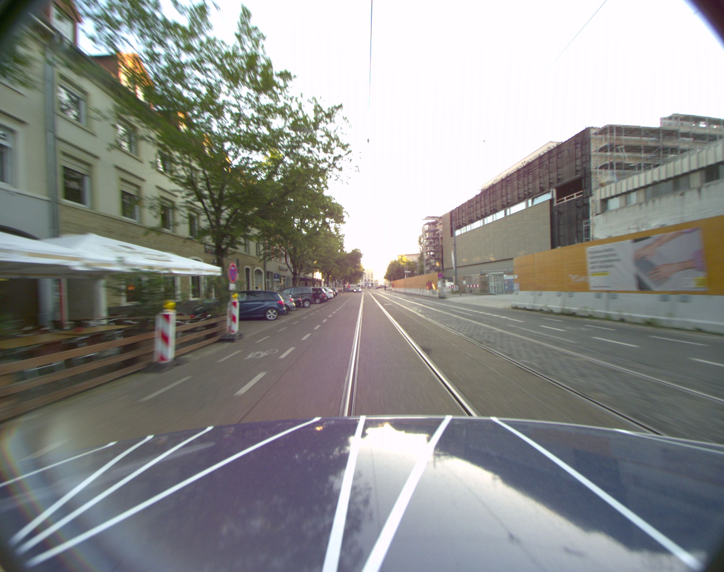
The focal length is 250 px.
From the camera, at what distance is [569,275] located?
11.1 metres

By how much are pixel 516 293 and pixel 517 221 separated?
3224cm

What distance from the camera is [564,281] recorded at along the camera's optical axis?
1143 centimetres

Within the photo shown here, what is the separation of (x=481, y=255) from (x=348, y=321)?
46.3 meters

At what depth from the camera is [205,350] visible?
24.2 feet

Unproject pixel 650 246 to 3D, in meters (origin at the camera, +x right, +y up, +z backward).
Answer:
(8.88, 1.30, -7.86)

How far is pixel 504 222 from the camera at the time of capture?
43.8 m

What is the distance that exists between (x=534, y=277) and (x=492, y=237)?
37.6m

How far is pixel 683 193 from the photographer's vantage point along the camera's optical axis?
2246 cm

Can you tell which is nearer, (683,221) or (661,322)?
(661,322)

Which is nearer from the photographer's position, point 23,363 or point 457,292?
point 23,363

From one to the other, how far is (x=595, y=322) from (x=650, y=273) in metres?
2.48

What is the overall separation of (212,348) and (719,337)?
1350 centimetres

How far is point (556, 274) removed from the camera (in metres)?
11.9

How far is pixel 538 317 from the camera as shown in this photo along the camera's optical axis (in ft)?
38.9

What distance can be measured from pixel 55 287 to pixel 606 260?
19.6 meters

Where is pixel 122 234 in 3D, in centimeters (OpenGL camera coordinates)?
(-1080, 243, -1140)

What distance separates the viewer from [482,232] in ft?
164

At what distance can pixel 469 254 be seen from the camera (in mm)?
54703

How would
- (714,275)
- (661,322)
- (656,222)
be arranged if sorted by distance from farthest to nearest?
(656,222) > (661,322) > (714,275)

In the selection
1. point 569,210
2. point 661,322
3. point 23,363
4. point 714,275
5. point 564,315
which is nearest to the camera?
point 23,363

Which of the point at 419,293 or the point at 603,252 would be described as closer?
the point at 603,252

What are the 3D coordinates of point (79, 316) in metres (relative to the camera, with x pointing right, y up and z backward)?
(-11.57, -1.13, -10.37)
